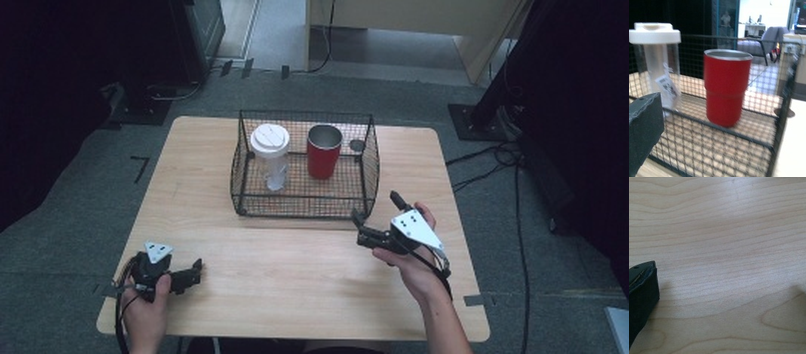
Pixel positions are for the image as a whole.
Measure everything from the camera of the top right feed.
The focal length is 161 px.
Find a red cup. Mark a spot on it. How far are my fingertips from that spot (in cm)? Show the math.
Where the fingertips would meet: pixel (737, 97), depth ≈ 11.2 cm
Red cup: pixel (726, 88), depth ≈ 26.7 cm
Ahead = object depth − fingertip depth = 26.7 − 11.2 = 15.5 cm
Right of the fingertips ≈ -0.5 cm
Down from the fingertips ≈ -0.6 cm
Distance = √(ahead² + right² + down²) = √(15.5² + (-0.5)² + (-0.6)²) = 15.5 cm
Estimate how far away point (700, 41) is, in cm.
139.9
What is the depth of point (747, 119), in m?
0.350
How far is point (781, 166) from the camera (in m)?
0.238
